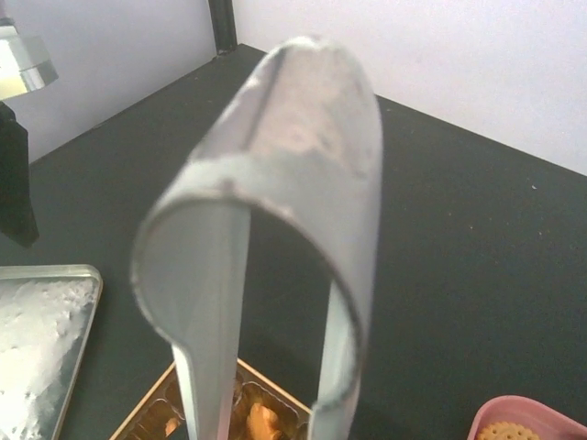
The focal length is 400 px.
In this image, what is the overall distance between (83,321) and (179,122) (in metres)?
0.30

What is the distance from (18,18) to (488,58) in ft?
1.84

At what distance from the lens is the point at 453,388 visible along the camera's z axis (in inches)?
11.92

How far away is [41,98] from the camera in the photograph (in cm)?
52.3

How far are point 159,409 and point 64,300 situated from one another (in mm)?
167

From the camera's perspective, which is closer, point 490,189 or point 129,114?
point 490,189

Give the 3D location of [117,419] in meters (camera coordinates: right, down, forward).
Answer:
(-0.132, 0.150, 0.285)

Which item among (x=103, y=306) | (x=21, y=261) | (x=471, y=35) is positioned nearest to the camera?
(x=103, y=306)

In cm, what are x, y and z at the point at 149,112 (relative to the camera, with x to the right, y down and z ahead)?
(-20.9, -15.6, 55.6)

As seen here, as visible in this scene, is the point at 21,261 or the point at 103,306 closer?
the point at 103,306

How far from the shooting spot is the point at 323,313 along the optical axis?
0.34 m

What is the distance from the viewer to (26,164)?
246 millimetres

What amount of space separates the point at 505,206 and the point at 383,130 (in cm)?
16.8

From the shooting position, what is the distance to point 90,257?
38.4cm

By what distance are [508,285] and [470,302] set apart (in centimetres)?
4.1

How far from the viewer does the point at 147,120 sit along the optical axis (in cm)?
54.2

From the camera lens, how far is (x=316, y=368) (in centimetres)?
31.2

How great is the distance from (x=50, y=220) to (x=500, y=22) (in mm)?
526

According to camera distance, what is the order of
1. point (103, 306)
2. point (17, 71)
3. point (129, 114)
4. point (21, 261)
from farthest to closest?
1. point (129, 114)
2. point (21, 261)
3. point (103, 306)
4. point (17, 71)

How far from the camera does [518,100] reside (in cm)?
46.3

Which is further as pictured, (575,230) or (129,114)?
(129,114)

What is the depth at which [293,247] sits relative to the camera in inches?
15.30

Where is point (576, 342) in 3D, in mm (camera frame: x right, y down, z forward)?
(217, 95, 326)
